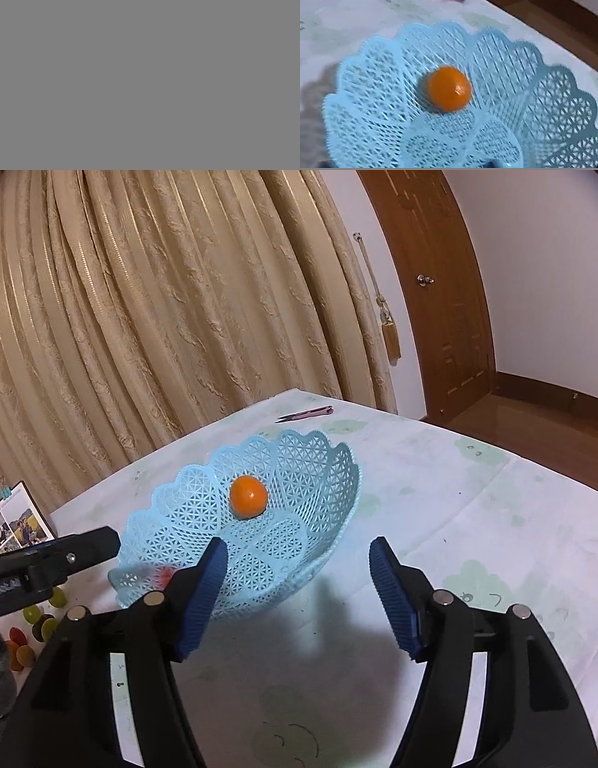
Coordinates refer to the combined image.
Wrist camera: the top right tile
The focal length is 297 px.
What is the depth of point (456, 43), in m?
0.279
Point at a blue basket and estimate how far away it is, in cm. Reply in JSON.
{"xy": [557, 119], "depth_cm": 23.8}
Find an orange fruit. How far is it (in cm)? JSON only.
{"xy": [448, 87], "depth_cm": 24.8}
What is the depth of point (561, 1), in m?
2.176
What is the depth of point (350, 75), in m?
0.220
